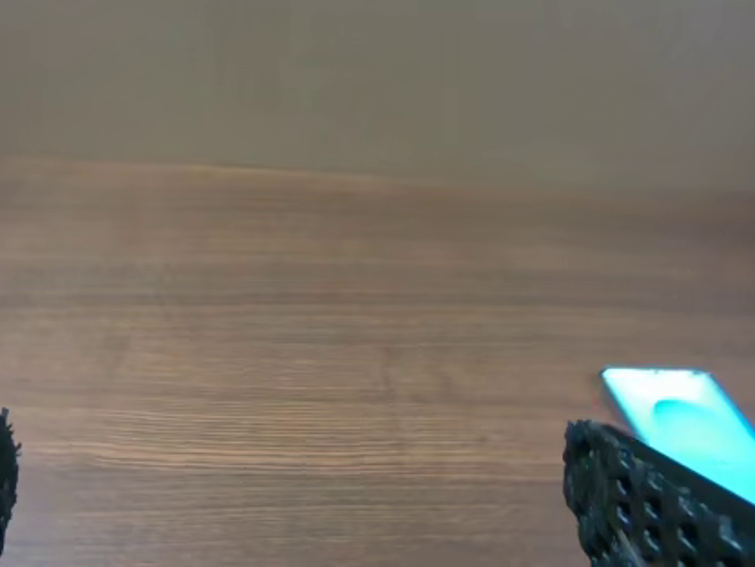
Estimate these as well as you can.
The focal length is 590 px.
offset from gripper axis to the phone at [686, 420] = right by 224 millimetres, down by 170 millimetres
